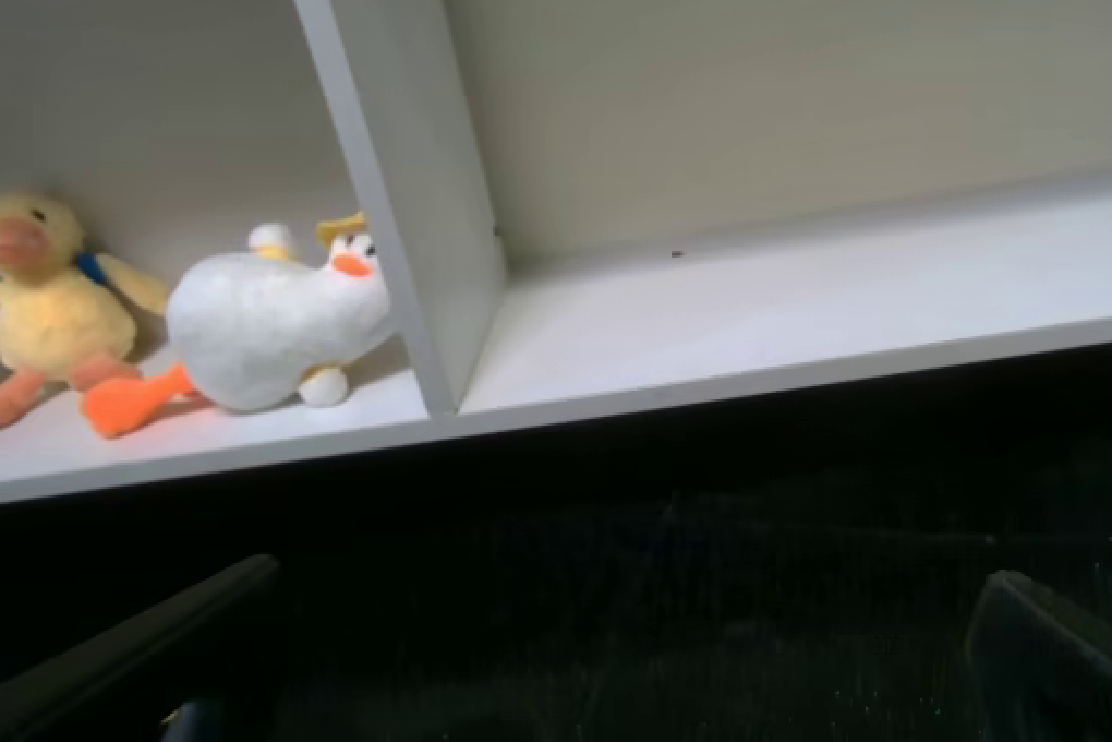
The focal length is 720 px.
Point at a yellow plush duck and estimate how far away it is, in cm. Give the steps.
Pixel: (66, 330)
Edge pixels: (30, 408), (76, 217)
Apparent size = sqrt((76 - 30)^2 + (408 - 217)^2) = 196 px
Physical size: about 11.4 cm
Depth = focal length * physical size / apparent size = 720 * 11.4 / 196 = 41.9 cm
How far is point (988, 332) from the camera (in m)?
0.31
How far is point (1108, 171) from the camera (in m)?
0.46
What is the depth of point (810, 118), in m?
0.45
